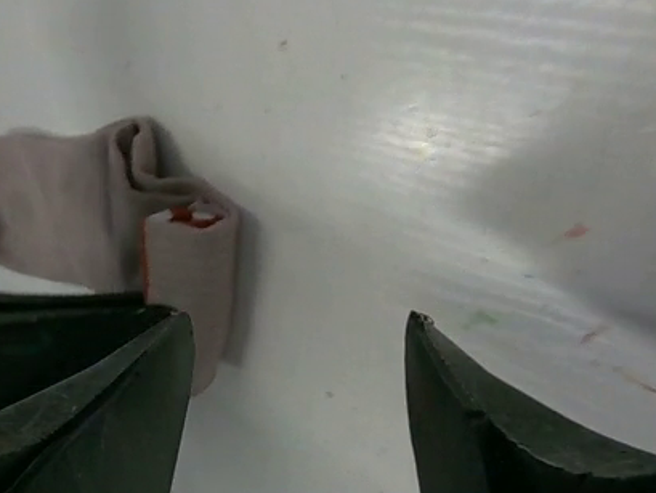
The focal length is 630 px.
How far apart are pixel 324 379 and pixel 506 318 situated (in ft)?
0.279

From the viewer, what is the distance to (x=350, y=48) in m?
0.182

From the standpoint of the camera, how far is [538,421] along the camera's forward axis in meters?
0.086

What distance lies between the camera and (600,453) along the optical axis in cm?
7.2

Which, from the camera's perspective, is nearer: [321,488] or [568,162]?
[568,162]

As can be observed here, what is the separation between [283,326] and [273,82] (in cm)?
9.2

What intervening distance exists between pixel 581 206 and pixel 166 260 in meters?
0.144

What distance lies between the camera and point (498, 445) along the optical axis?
7.6cm

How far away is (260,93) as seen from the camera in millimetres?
211

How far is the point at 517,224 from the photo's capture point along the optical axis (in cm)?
16.5

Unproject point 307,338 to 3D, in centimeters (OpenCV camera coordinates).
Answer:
(-0.8, 3.4, 23.6)

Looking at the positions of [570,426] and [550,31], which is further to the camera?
[550,31]

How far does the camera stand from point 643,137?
139 mm

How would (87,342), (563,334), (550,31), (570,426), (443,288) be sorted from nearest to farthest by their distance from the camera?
(570,426)
(550,31)
(563,334)
(443,288)
(87,342)

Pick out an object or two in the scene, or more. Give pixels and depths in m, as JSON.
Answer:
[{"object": "sock", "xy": [56, 201], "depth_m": 0.288}]

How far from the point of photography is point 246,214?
0.776 feet

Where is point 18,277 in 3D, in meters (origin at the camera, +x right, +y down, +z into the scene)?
(-0.204, 0.020, 0.411)

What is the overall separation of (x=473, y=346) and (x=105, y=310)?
136 mm
